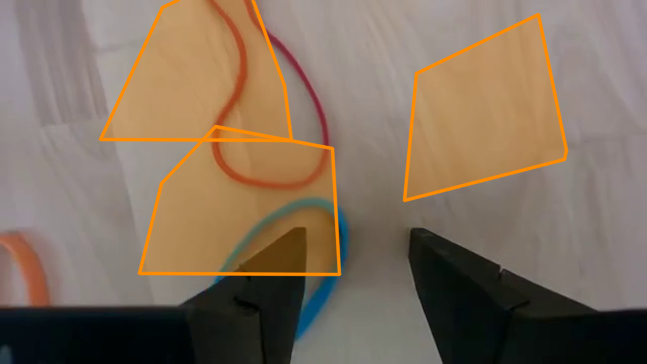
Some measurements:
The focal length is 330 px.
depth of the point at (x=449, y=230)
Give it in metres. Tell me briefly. Somewhere near 0.104 m.
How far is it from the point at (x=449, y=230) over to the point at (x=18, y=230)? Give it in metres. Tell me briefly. About 0.155 m, straight-line.
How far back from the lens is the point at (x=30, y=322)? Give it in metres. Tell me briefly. Somewhere near 0.035 m.
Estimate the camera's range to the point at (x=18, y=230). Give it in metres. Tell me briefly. Around 0.122 m.
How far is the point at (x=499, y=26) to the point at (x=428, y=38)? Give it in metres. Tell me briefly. Close to 0.021 m.
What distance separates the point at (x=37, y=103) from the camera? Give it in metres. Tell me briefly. Its depth is about 0.117 m.
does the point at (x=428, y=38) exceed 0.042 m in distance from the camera yes
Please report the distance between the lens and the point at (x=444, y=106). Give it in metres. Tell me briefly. The camera is 0.102 m from the point at (x=444, y=106).
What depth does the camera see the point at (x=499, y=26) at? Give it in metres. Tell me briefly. Roughly 0.098 m from the viewpoint.
